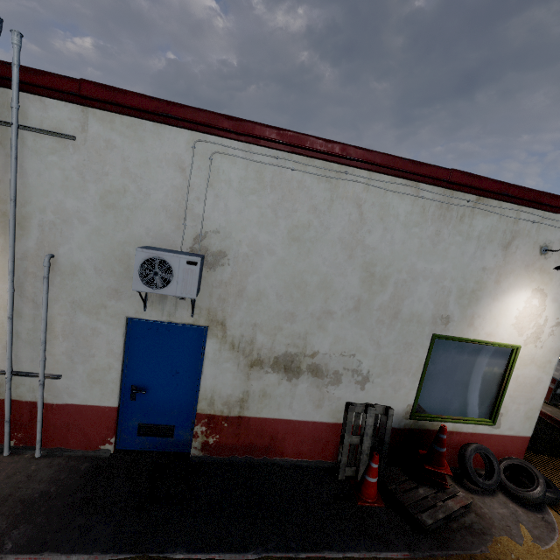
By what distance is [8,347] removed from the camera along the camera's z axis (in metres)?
3.69

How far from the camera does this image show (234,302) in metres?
4.11

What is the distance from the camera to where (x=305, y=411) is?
4.59 m

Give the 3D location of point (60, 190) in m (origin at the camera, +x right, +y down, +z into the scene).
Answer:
(-2.78, -1.14, 3.55)

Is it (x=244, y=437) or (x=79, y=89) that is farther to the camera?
(x=244, y=437)

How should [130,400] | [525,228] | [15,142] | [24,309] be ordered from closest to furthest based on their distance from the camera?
[15,142]
[24,309]
[130,400]
[525,228]

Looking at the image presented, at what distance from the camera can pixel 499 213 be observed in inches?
173

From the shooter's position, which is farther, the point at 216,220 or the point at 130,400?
the point at 130,400

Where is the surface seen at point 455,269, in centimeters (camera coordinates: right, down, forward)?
(281, -18, 448)

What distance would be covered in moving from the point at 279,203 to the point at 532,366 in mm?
5368

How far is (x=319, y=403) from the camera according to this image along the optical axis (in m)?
4.60

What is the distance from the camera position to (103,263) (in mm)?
3773

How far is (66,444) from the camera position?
416 cm

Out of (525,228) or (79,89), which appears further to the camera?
(525,228)

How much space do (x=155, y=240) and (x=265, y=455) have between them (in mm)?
3838

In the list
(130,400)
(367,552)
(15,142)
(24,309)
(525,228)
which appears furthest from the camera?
(525,228)

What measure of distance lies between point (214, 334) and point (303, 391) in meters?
1.71

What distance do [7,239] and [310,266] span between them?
3.98m

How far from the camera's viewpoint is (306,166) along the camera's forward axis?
3.89 metres

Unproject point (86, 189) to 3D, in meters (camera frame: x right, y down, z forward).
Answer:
(-2.48, -1.16, 3.58)

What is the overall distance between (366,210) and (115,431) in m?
5.03

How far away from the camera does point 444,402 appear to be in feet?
16.4

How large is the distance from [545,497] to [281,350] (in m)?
5.20
